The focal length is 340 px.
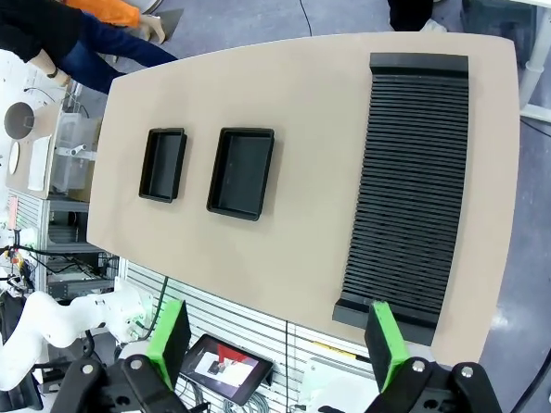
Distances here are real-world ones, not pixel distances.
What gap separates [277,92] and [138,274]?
79.7 cm

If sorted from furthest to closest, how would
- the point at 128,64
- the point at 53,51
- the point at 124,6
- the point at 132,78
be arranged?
the point at 128,64, the point at 124,6, the point at 53,51, the point at 132,78

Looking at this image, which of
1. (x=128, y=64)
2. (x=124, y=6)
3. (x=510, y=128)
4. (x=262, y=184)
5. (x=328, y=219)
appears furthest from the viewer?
(x=128, y=64)

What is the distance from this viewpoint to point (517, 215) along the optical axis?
43.92 inches

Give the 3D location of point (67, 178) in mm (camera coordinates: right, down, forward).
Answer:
(-1363, -197, 1874)

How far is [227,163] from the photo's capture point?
29.23 inches

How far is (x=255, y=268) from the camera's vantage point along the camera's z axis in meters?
0.69

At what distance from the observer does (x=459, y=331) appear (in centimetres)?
47.5

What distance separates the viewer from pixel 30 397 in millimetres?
1939

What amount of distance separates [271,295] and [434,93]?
1.636ft

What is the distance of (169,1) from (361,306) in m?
2.75

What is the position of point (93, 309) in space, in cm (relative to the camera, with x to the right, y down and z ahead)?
(-58.2, 32.6, 91.2)

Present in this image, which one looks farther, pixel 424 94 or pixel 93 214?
pixel 93 214

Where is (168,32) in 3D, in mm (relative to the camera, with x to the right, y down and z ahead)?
(-822, -1352, 2234)

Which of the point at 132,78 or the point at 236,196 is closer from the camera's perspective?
the point at 236,196

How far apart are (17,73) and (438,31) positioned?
364.8cm

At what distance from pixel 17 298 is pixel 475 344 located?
2320 millimetres

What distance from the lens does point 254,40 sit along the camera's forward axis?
5.985ft

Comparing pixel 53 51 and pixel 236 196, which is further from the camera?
pixel 53 51

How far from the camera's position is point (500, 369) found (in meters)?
1.08

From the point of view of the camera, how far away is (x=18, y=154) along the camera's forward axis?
6.458ft

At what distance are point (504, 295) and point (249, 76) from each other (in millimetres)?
1279

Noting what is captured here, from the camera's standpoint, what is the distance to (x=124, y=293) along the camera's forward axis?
1.05m
